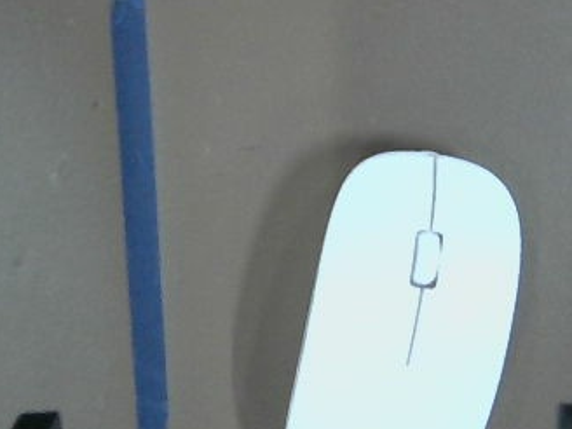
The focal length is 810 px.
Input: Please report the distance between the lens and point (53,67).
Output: Approximately 221 mm
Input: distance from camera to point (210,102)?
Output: Approximately 228 mm
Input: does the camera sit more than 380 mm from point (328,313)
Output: No
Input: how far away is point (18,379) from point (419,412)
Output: Approximately 122 mm
